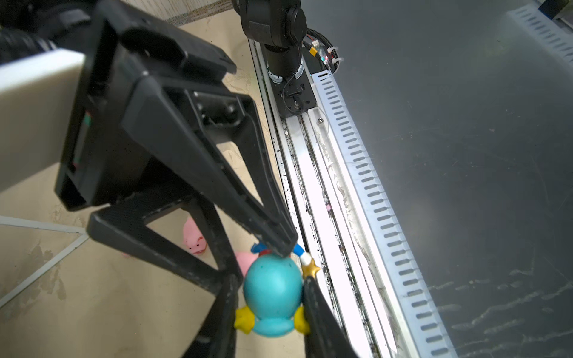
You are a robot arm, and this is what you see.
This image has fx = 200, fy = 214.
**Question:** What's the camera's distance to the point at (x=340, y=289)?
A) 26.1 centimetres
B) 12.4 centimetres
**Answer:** A) 26.1 centimetres

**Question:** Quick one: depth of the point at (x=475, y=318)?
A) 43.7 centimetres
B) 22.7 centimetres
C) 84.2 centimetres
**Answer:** B) 22.7 centimetres

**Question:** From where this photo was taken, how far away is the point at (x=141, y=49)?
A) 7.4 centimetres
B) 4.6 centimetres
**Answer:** A) 7.4 centimetres

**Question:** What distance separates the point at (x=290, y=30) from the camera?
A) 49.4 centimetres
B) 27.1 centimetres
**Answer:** B) 27.1 centimetres

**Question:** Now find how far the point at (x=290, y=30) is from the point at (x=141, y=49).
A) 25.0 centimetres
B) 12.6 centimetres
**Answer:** A) 25.0 centimetres

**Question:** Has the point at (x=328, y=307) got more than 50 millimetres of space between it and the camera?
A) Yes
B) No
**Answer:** A) Yes

